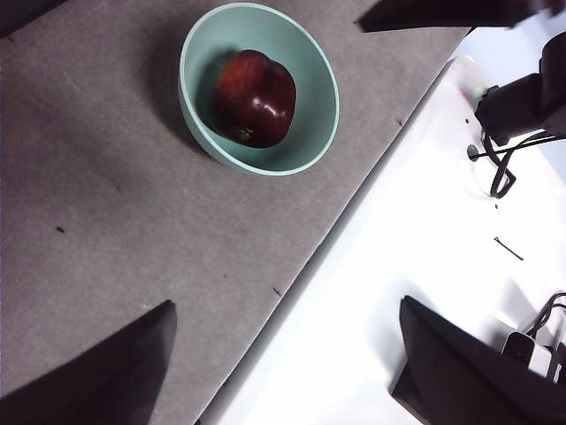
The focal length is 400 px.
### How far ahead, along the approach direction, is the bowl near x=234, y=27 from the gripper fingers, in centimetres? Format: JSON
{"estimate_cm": 21.5}

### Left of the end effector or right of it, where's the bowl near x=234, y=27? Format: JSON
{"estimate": "left"}

